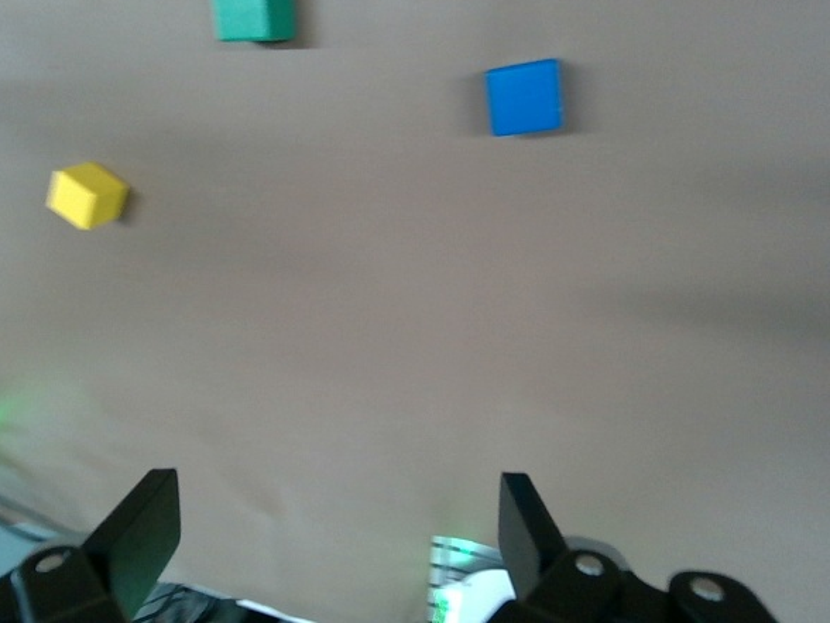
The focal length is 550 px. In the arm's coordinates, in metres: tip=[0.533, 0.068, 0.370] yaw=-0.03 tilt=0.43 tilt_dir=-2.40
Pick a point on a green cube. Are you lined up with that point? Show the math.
Green cube: at (253, 7)
Going straight down, the gripper lands at: (495, 193)
Gap right in the image: about -0.198 m
Gap up in the image: about 0.151 m
Image right, in the arm's axes = (cos(yaw), sin(yaw)) = (cos(-0.03), sin(-0.03)) = (1.000, -0.030)
Image up, in the arm's axes = (-sin(yaw), cos(yaw)) = (0.030, 1.000)
Move = gap right * image right + gap up * image up = -0.198 * (1.000, -0.030) + 0.151 * (0.030, 1.000) = (-0.193, 0.157) m
Target = tip + move = (0.533, 0.068) + (-0.193, 0.157) = (0.340, 0.225) m
Length of the move = sqrt((-0.193)^2 + 0.157^2) = 0.249 m
Lined up (within 0.02 m)? 0.249 >= 0.02, so no
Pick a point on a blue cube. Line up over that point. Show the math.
Blue cube: at (524, 96)
Going straight down, the gripper lands at: (495, 193)
Gap right in the image: about 0.021 m
Gap up in the image: about 0.087 m
Image right, in the arm's axes = (cos(yaw), sin(yaw)) = (cos(-0.03), sin(-0.03)) = (1.000, -0.030)
Image up, in the arm's axes = (-sin(yaw), cos(yaw)) = (0.030, 1.000)
Move = gap right * image right + gap up * image up = 0.021 * (1.000, -0.030) + 0.087 * (0.030, 1.000) = (0.024, 0.086) m
Target = tip + move = (0.533, 0.068) + (0.024, 0.086) = (0.557, 0.154) m
Length of the move = sqrt(0.024^2 + 0.086^2) = 0.089 m
Lined up already (within 0.02 m)? 0.089 >= 0.02, so no
